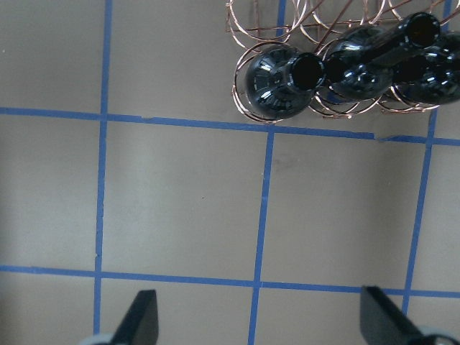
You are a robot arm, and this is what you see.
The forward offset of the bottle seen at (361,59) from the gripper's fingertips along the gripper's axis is 0.151 metres.
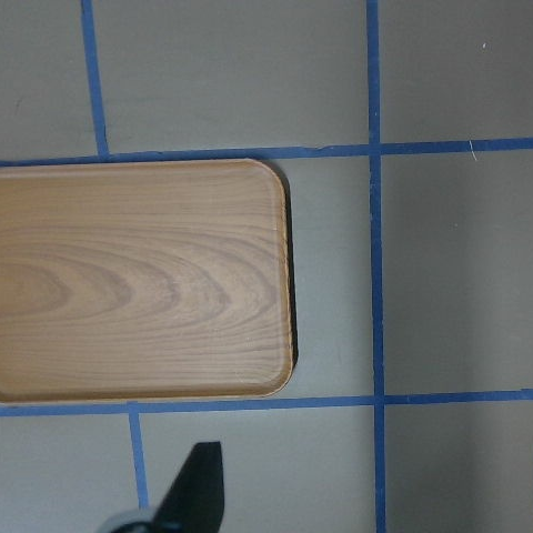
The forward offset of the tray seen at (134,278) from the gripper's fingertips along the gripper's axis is 0.320 metres.
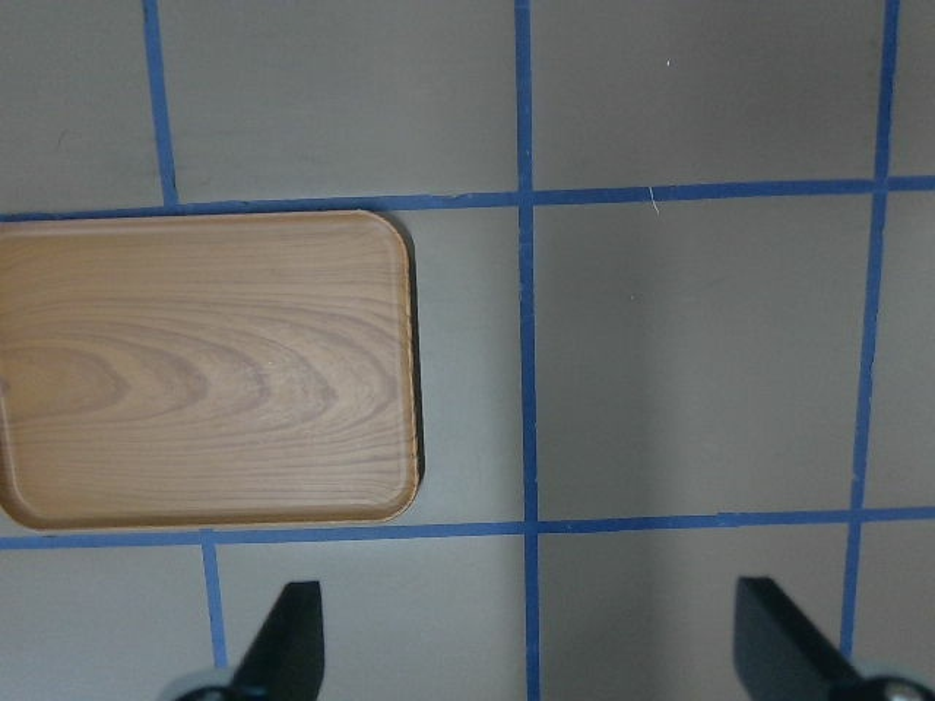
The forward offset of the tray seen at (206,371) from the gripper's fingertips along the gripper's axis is 0.323 metres.
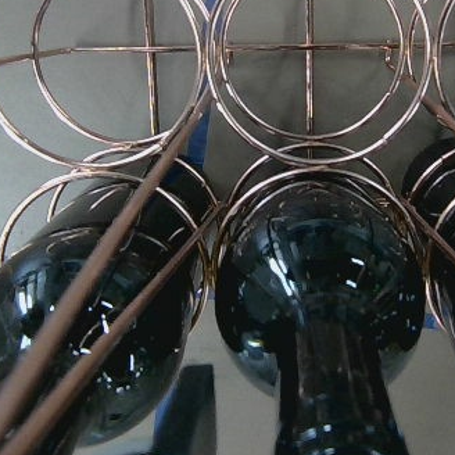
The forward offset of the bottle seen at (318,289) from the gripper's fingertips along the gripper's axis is 0.025 metres.
